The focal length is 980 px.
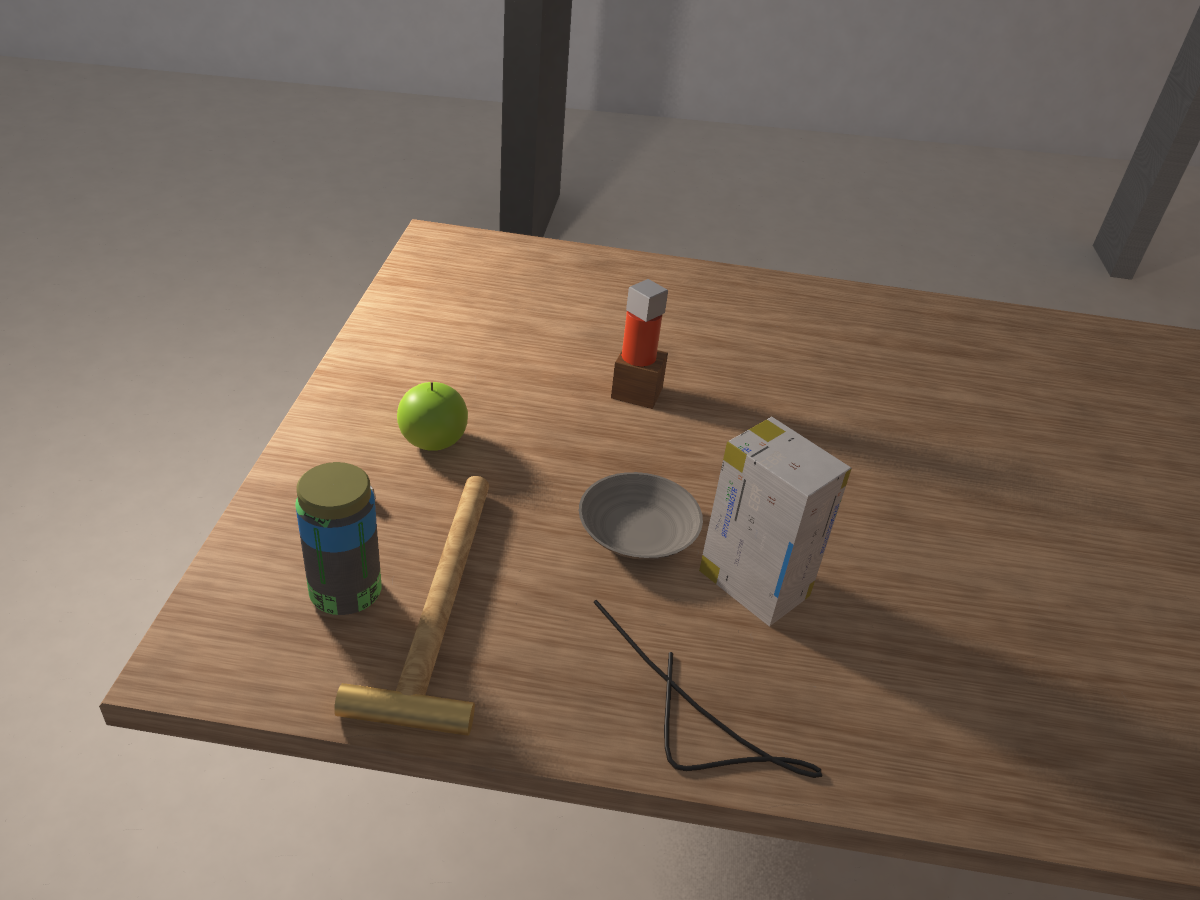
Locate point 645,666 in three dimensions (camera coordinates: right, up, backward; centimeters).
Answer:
(4.1, -19.4, -87.3)

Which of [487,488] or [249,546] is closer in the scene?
[249,546]

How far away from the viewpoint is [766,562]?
0.89 m

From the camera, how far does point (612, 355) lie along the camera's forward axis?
125.7 cm

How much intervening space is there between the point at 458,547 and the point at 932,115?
147.44 inches

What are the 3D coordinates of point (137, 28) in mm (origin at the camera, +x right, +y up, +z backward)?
(-1835, 1672, -3871)

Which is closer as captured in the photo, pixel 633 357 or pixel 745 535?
pixel 745 535

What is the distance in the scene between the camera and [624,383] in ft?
3.82

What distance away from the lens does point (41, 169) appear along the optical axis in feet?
10.50

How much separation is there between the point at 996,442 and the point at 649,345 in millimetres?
441

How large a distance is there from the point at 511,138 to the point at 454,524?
198.5 cm

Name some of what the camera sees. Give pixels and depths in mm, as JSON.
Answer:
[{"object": "block", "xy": [647, 300], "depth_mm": 1088}, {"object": "bowl", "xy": [640, 515], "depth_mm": 1021}]

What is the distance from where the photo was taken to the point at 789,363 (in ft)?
4.19

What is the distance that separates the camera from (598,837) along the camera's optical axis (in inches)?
61.53

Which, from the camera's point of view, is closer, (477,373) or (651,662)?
(651,662)

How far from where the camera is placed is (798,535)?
2.786ft

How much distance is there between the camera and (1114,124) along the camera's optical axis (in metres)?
4.04

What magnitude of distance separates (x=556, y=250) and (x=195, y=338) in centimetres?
145.7
